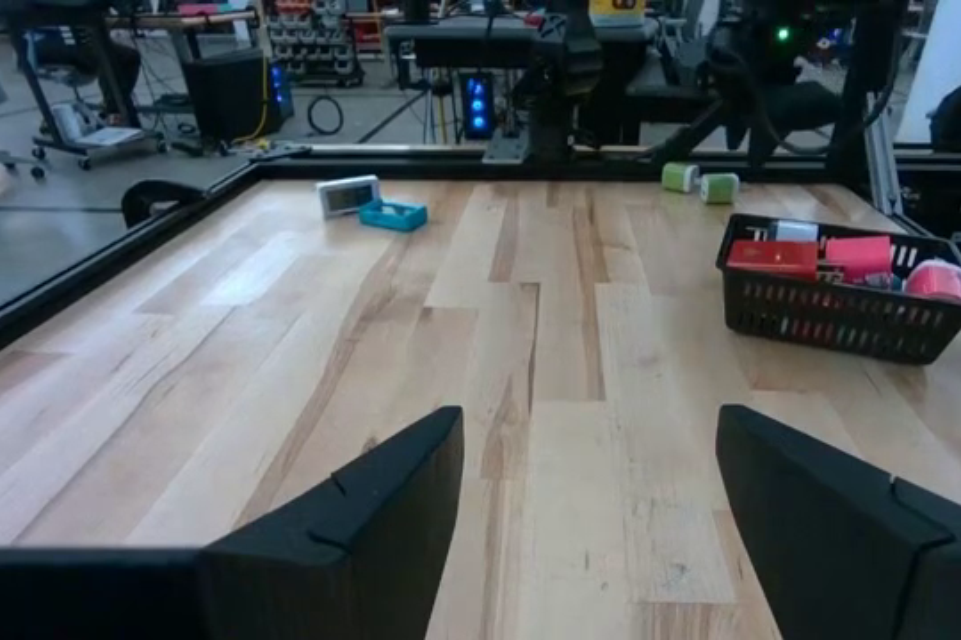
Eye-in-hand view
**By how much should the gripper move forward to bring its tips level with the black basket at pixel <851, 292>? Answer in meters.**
0.228 m

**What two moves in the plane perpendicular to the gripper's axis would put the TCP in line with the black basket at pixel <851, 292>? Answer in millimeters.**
171 mm to the right / 41 mm down

